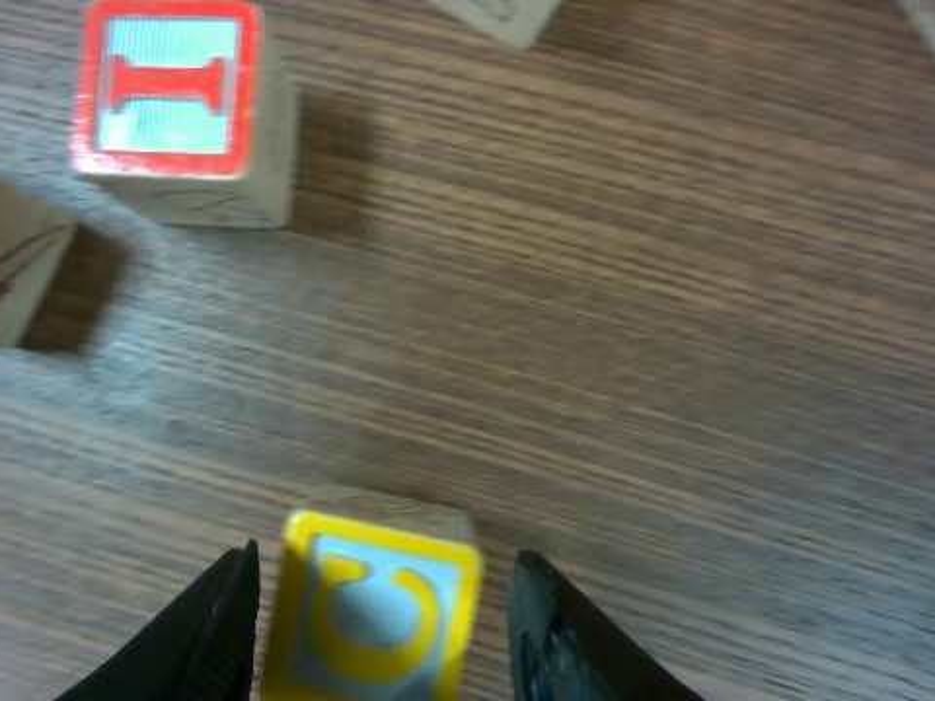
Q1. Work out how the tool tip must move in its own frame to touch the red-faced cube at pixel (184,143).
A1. Travel 3.2 centimetres left, 5.9 centimetres up and 3.2 centimetres forward.

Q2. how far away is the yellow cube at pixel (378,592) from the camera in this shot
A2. Maybe 9.0 centimetres.

